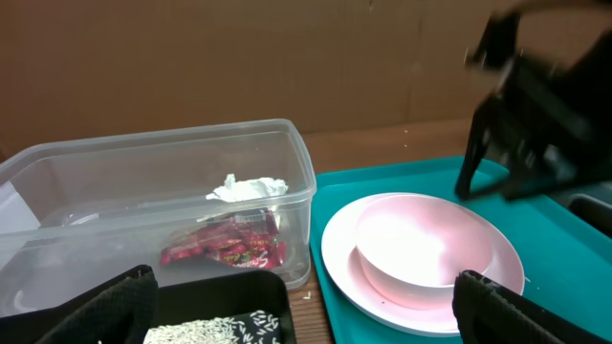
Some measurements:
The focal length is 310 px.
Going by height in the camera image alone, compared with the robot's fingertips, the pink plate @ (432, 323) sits lower.
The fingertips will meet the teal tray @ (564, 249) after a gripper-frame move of 27 centimeters right, 14 centimeters down and 19 centimeters forward.
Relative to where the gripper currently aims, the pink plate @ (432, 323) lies 10 centimeters right and 14 centimeters down.
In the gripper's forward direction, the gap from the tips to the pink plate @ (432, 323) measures 10 centimeters.
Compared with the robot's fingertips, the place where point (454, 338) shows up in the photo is lower.
